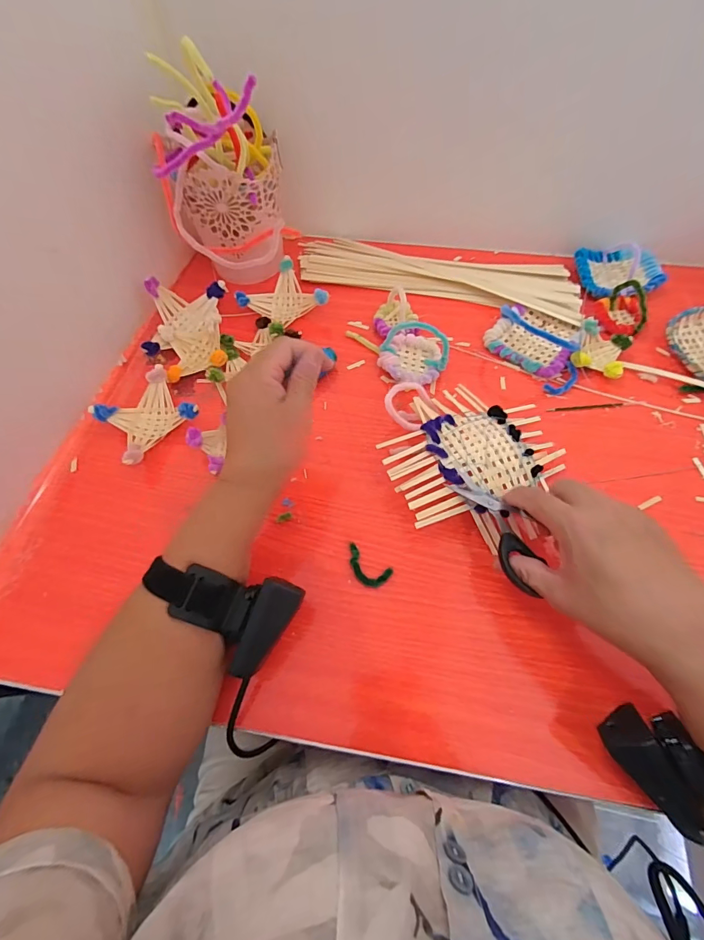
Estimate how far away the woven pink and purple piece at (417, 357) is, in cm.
44.2
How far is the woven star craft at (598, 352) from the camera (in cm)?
45.0
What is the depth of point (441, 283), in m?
0.52
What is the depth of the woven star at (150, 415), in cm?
42.0
